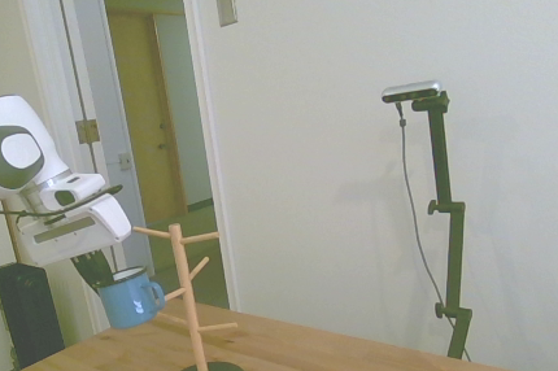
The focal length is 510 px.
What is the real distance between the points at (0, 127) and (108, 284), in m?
0.288
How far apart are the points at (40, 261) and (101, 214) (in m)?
0.179
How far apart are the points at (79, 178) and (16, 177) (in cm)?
11.3
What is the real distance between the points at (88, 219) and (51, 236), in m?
0.088
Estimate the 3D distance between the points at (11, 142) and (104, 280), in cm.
25.9
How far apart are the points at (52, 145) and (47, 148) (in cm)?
1.5
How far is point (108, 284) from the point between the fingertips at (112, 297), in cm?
2.9
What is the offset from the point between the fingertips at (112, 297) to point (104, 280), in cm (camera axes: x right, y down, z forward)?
-0.6, -3.0, -2.5
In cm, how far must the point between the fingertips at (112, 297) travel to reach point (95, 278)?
4.7
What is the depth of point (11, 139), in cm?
66.7
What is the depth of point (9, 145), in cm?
66.2
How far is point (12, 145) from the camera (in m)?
0.666
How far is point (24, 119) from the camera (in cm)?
72.4
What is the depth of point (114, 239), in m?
0.757
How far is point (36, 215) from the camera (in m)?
0.757
